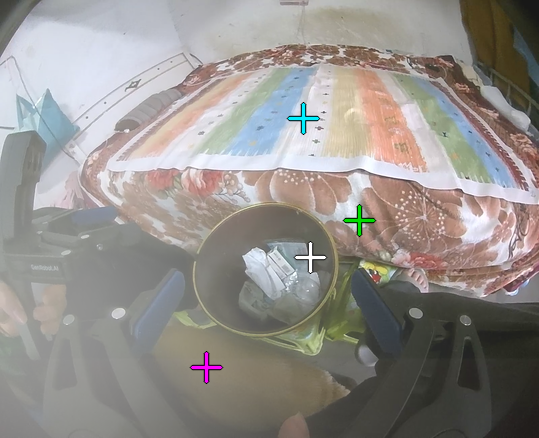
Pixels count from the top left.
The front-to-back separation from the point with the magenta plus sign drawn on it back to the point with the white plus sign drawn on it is 8.2 inches.
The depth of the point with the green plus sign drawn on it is 13.3 inches.
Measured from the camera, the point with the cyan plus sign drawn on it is 19.0 inches away.
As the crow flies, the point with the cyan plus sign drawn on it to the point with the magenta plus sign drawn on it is 22.1 inches.
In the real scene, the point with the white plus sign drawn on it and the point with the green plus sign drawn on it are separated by 6.0 inches, point to point.
